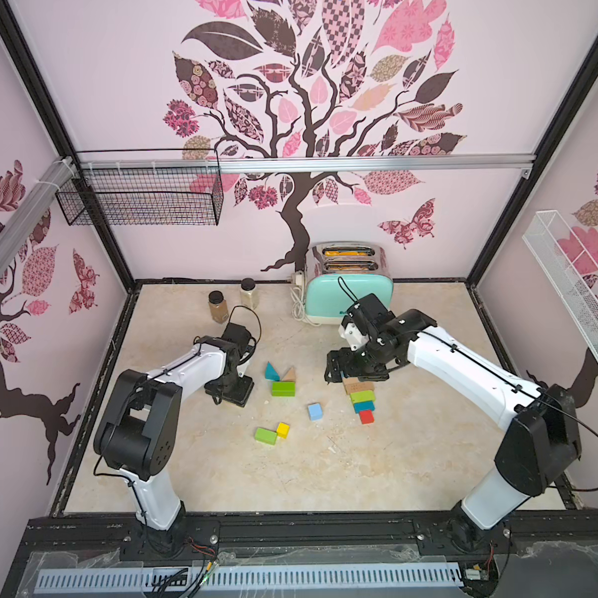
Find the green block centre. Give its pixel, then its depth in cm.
(268, 437), 88.6 cm
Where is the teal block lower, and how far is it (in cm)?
(359, 407), 94.5 cm
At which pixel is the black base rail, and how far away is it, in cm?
(564, 541), 74.6 cm
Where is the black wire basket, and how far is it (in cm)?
(86, 199), 98.5 cm
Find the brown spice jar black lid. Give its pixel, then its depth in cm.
(220, 310), 108.1 cm
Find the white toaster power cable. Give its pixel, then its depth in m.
(297, 288), 1.101 m
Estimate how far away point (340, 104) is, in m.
0.855
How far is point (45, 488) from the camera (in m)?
0.846
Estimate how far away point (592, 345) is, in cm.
75.0
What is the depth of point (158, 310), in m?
1.182
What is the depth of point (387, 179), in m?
1.004
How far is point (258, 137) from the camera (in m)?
0.915
